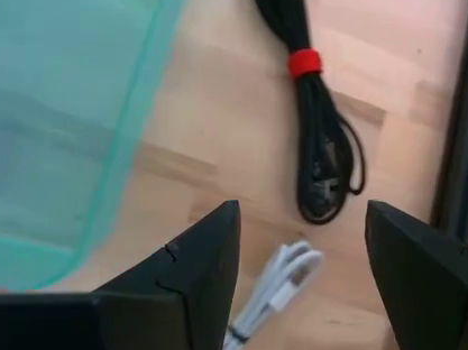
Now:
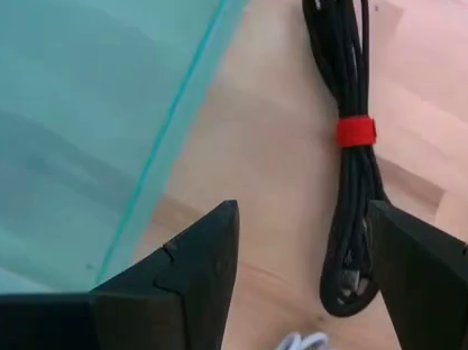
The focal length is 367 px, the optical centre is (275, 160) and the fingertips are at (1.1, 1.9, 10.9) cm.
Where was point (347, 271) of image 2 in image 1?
[317, 183]
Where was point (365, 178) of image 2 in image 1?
[320, 104]
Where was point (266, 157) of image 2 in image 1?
[231, 98]
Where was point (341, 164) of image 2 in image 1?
[298, 95]
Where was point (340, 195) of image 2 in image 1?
[301, 119]
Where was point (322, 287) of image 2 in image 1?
[299, 203]
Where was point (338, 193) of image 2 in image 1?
[298, 118]
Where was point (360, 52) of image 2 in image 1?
[299, 1]
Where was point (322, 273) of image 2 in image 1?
[297, 191]
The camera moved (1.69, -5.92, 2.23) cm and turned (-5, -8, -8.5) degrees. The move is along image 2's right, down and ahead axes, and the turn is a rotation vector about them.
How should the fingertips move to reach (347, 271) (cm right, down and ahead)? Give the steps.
In image 1: (317, 183)
Lens distortion: small
Corrected for the turn = (317, 183) rotated by (5, 8, 8.5) degrees = (368, 161)
Parallax in y = 161 − 271 = -110 px
Pixels from centre = 161 − 160 = 1 px
Depth = (focal length × move down − pixels from centre × move ahead) ÷ parallax = (367 × (-5.92) − 1 × 2.23) ÷ (-110) = (-2172.64 − 2.23) ÷ (-110) = -2174.87 ÷ (-110) = 19.8 cm
Right of the camera = (x − centre x) × depth ÷ focal length = (347 − 275) × 19.8 ÷ 367 = 3.9 cm
Down from the camera = (y − centre y) × depth ÷ focal length = (271 − 160) × 19.8 ÷ 367 = 6.0 cm
Offset = (right, down, depth) − fingertips = (3.9, 6.0, 19.8) − (1.1, 1.9, 10.9) = (2.8, 4.1, 8.9) cm
Would the fingertips close on that exact spot? no
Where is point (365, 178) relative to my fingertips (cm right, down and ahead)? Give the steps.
In image 1: (320, 104)
Lens distortion: small
Corrected for the turn = (320, 104) rotated by (5, 8, 8.5) degrees = (385, 80)
Parallax in y = 80 − 178 = -98 px
Pixels from centre = 80 − 160 = -80 px
Depth = (focal length × move down − pixels from centre × move ahead) ÷ parallax = (367 × (-5.92) − (-80) × 2.23) ÷ (-98) = (-2172.64 − (-178.4)) ÷ (-98) = -1994.24 ÷ (-98) = 20.3 cm
Right of the camera = (x − centre x) × depth ÷ focal length = (365 − 275) × 20.3 ÷ 367 = 5.0 cm
Down from the camera = (y − centre y) × depth ÷ focal length = (178 − 160) × 20.3 ÷ 367 = 1.0 cm
Offset = (right, down, depth) − fingertips = (5.0, 1.0, 20.3) − (1.1, 1.9, 10.9) = (3.9, -0.9, 9.4) cm
Would the fingertips close on that exact spot? no
